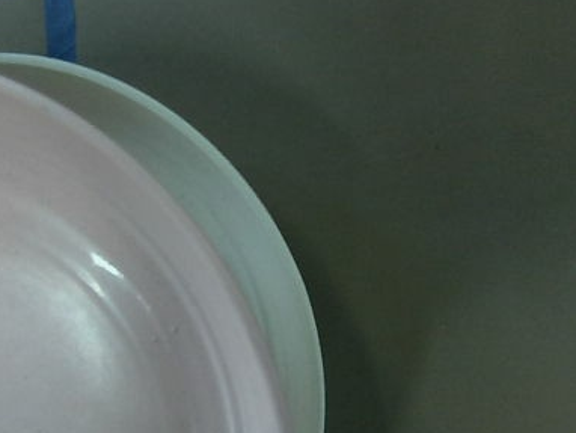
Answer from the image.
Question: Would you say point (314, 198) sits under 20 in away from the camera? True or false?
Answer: True.

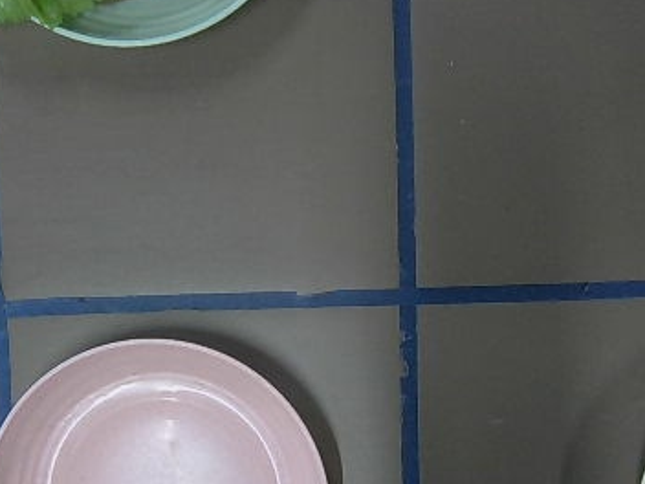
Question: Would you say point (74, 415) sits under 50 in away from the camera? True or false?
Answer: True.

